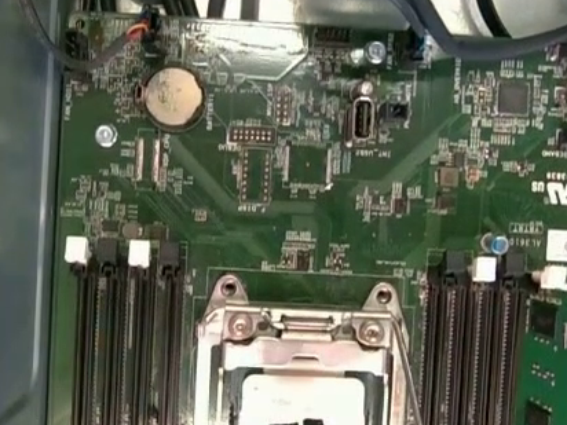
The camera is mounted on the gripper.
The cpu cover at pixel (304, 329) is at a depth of 19 cm.
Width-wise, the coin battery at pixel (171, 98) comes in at 2 cm.
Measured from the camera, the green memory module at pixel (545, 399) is 18 cm away.
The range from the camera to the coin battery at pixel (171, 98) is 19 cm.
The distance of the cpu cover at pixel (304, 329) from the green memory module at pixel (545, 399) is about 8 cm.
